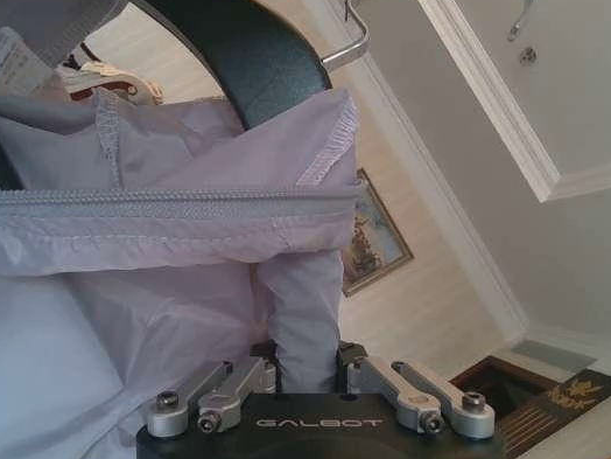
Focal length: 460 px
What is the distance between the camera and the point at (577, 231), in m? Tell me briefly.
Answer:
The point at (577, 231) sits about 2.56 metres away.
How far from the camera would you say the point at (74, 71) is, in m? Tell me briefly.
Answer:
Close to 2.76 metres.
I'm checking: the point at (609, 361) further than 5 metres from the camera?
Answer:
no
the point at (428, 328) vs the point at (557, 229), which is further away
Tell me briefly.
Answer:
The point at (428, 328), it's more distant.
How far does the point at (577, 231) sit from the point at (428, 328), in m? Tell me briefly.
Answer:
Close to 1.39 metres.
Estimate the extra distance from the camera to the point at (598, 280) compared with the point at (566, 53). Measure in m. Tell me briefly.
Answer:
Just about 0.44 metres.
Distance between the point at (566, 53) and the point at (609, 361) please
Measure in m. Tell me briefly.
Answer:
I'd say 1.74 metres.
